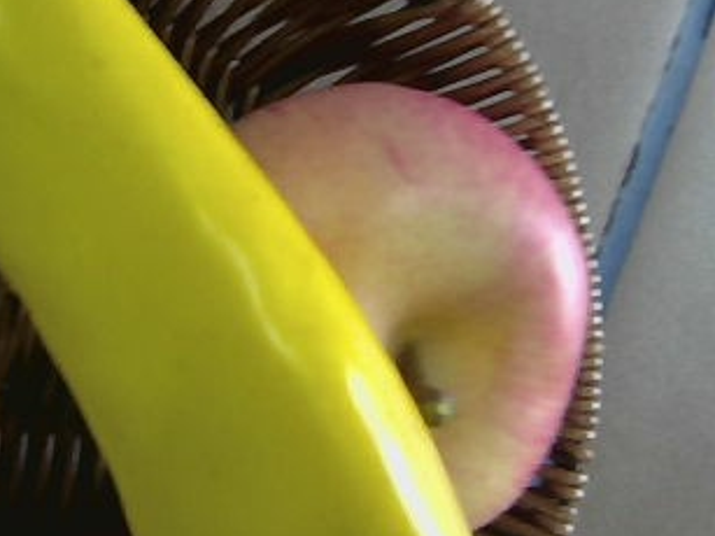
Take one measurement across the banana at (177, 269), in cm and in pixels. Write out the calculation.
Physical size ≈ 3.2 cm
Endpoints: (44, 340), (290, 211)
Apparent size = sqrt((290 - 44)^2 + (340 - 211)^2) = 278 px
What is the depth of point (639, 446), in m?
0.295
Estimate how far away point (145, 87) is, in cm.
12.5
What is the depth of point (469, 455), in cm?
17.3
